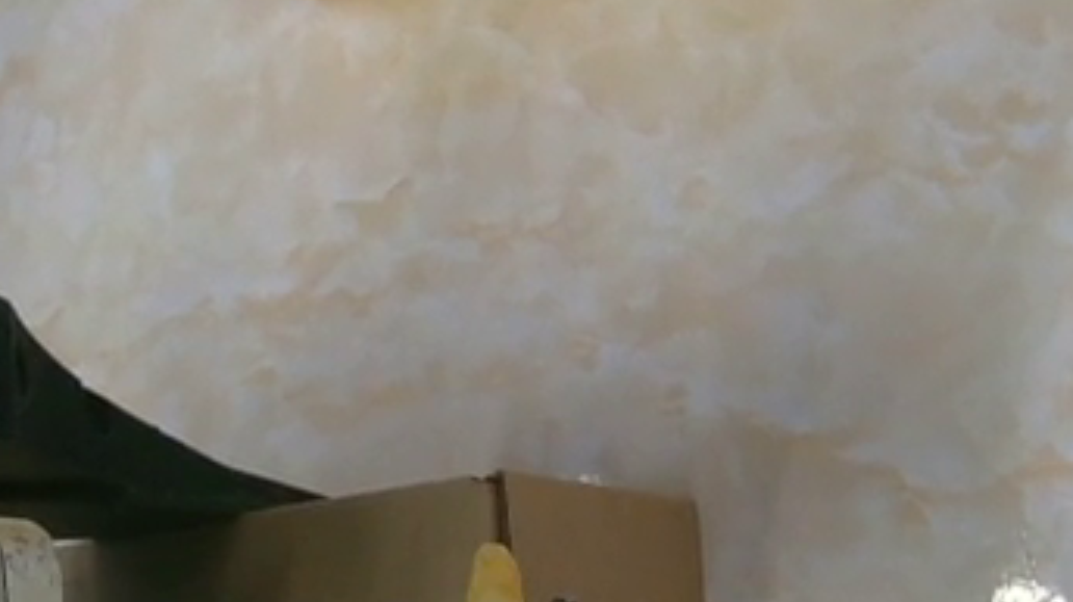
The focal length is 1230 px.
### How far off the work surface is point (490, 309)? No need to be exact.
It's 0 centimetres up.

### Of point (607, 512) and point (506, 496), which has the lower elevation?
Point (607, 512) is lower.

